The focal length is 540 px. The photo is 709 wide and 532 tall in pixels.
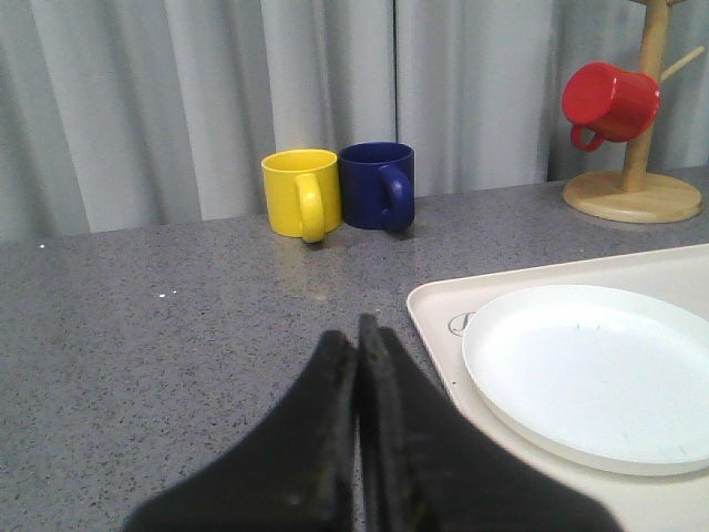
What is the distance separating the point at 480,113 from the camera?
69.1cm

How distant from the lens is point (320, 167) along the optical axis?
59.5 centimetres

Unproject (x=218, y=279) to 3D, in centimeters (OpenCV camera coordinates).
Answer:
(-13.7, 3.9, 54.5)

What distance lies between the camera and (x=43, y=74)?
0.618m

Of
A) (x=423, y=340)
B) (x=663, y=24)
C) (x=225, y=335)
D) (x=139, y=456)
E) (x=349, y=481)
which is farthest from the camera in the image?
(x=663, y=24)

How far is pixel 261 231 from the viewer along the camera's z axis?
649 millimetres

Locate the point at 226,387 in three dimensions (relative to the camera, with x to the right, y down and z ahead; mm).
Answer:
(-94, 106, 395)

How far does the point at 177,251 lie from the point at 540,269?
38.6cm

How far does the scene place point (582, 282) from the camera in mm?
489

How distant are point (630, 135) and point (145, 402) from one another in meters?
0.529

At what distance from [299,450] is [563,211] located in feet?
2.058

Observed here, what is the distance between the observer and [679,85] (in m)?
0.713

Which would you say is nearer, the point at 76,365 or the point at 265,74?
the point at 76,365

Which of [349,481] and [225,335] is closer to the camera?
[349,481]

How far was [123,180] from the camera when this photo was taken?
661mm

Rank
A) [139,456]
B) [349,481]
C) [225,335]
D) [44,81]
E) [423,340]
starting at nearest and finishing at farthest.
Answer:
1. [349,481]
2. [139,456]
3. [423,340]
4. [225,335]
5. [44,81]

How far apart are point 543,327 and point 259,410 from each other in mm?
226

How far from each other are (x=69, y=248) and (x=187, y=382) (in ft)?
1.083

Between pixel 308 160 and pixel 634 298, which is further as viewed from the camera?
pixel 308 160

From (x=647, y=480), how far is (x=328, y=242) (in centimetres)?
38.5

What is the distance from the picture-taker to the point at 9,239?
26.60 inches

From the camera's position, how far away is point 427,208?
2.221 ft

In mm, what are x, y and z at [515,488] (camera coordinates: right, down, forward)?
(18, 27, 60)
